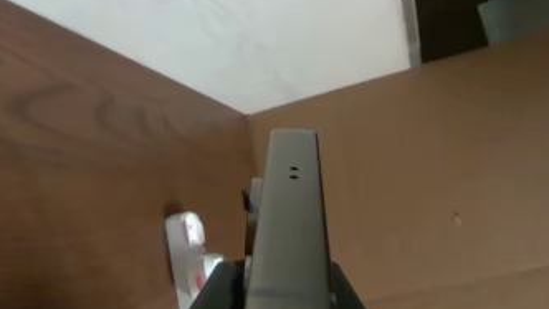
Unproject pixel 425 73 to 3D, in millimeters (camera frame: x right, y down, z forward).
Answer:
(292, -157, 1024)

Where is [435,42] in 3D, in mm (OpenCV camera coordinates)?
(303, -212, 991)

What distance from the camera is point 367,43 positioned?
84.5 centimetres

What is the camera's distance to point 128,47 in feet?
2.184

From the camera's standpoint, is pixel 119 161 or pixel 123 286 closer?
pixel 123 286

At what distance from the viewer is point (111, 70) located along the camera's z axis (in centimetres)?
65.3

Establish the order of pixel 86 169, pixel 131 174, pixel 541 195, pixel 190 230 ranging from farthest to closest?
pixel 541 195
pixel 190 230
pixel 131 174
pixel 86 169

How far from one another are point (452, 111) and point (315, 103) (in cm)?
27.1

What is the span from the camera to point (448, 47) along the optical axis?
1.000 m

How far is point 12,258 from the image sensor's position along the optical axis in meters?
0.438

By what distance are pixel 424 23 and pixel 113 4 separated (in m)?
0.612

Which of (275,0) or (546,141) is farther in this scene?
(546,141)

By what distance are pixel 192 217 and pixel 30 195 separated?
0.853 ft

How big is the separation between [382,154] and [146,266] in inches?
21.89

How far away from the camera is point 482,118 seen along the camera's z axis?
0.983 m

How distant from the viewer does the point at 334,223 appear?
1.058 meters

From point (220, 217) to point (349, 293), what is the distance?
2.657 ft

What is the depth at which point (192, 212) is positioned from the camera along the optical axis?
78.3 centimetres

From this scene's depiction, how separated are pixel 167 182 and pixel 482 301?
1.948ft

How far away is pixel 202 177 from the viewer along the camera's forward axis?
2.798ft

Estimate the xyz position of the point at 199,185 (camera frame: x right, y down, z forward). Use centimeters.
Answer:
(-11.5, 4.6, 83.2)

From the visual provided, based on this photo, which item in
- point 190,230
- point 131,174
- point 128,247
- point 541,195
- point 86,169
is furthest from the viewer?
point 541,195

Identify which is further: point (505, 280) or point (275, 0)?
point (505, 280)
